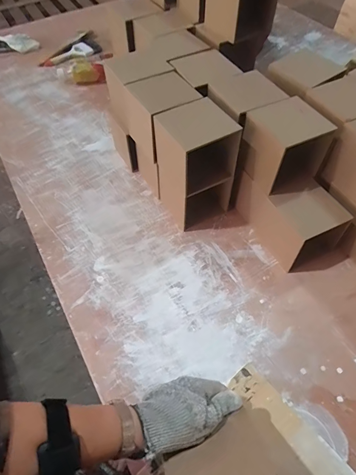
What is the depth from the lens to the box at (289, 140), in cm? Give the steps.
Opposite edges: (289, 98), (289, 190)
Physical size parallel to the image plane ≈ 16.9 cm
Size in the image = 190 - 98 = 92 px
Focal length ≈ 320 px
Depth = focal length * physical size / size in the image = 320 * 16.9 / 92 = 58.8 cm
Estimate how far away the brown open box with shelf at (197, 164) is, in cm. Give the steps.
Opposite edges: (197, 99), (197, 224)
Physical size parallel to the image plane ≈ 24.6 cm
Size in the image = 224 - 99 = 125 px
Depth = focal length * physical size / size in the image = 320 * 24.6 / 125 = 63.0 cm
